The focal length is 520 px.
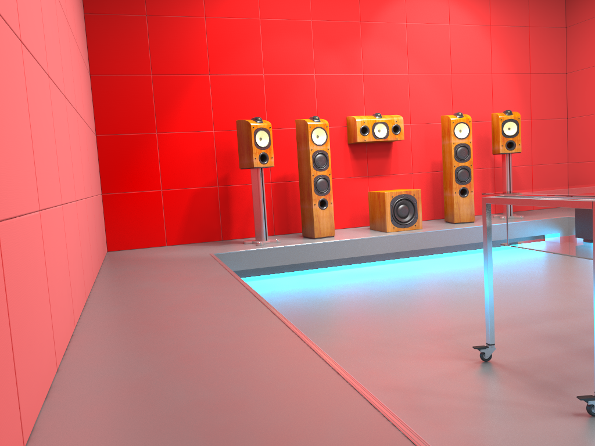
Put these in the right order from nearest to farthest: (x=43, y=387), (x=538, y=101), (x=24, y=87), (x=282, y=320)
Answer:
(x=43, y=387)
(x=24, y=87)
(x=282, y=320)
(x=538, y=101)

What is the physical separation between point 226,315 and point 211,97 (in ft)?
9.71

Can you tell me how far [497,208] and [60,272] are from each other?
486 cm

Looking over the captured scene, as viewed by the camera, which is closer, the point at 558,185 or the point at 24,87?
the point at 24,87

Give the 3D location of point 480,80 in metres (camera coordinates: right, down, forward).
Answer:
(1.94, -1.51, 5.45)

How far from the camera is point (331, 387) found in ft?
4.43

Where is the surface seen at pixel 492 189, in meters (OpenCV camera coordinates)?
(2.12, -0.37, 5.59)

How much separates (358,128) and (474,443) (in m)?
3.66

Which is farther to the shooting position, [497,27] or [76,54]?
[497,27]

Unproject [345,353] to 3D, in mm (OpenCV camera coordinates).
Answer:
(215, 586, 2306)

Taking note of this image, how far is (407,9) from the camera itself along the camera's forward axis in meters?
5.14

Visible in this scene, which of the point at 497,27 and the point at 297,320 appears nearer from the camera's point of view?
the point at 297,320

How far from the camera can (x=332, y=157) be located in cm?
501

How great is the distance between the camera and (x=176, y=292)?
2643mm

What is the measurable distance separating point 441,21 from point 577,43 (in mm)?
1620

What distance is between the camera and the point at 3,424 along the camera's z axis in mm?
990

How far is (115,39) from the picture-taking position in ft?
14.3

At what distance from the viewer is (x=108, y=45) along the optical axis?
4342mm

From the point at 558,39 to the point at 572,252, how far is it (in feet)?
15.9

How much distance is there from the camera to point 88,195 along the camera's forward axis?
3152 mm

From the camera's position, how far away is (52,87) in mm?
2062

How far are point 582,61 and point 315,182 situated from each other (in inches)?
136

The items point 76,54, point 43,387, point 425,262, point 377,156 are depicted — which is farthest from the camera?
point 377,156
